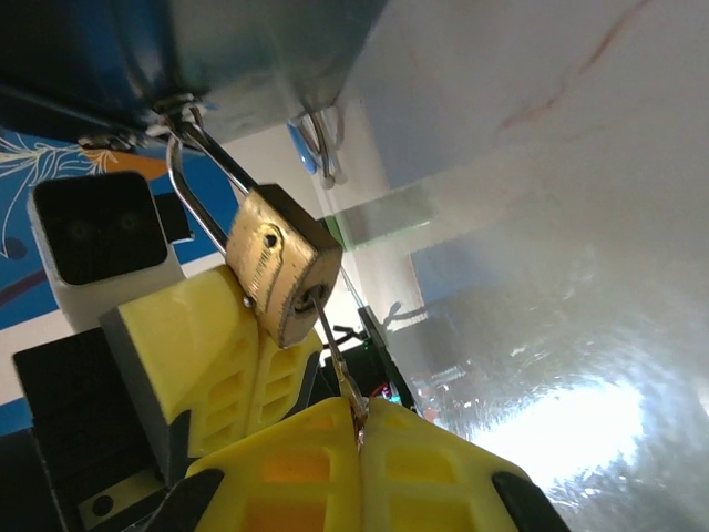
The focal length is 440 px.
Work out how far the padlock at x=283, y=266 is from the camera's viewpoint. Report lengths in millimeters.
95
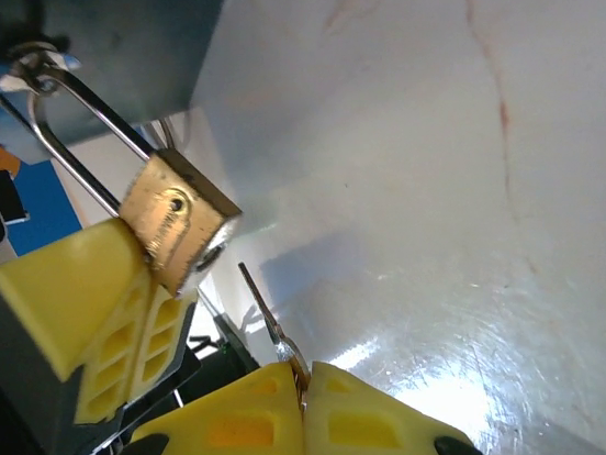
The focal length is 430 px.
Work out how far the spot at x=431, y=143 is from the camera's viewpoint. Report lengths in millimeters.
75
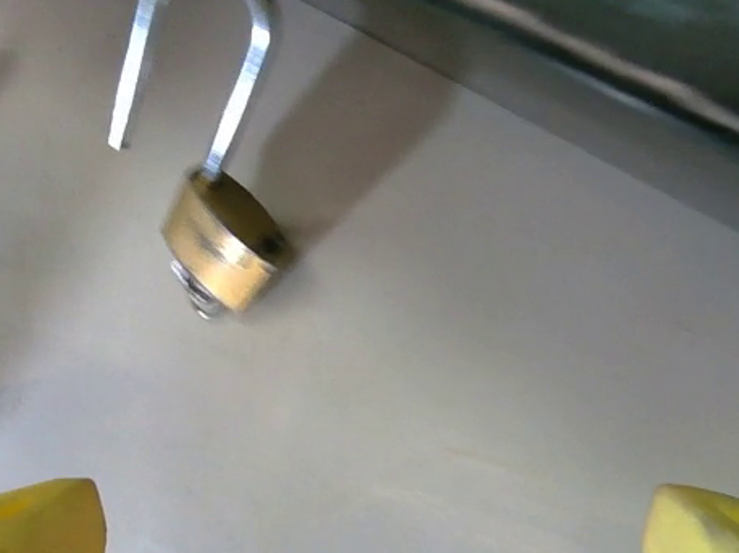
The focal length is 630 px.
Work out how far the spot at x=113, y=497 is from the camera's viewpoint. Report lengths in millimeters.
193
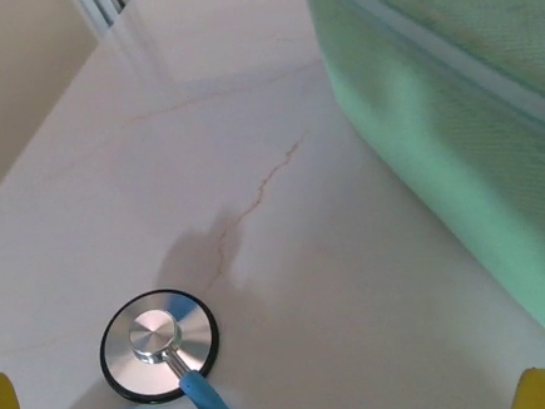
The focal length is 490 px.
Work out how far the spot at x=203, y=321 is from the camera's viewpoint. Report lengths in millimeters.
193
